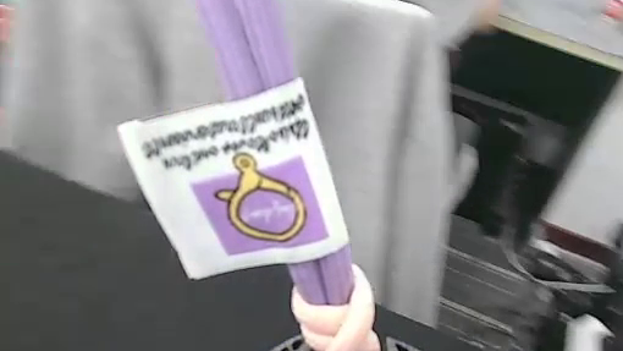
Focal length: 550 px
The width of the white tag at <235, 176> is 31 mm.
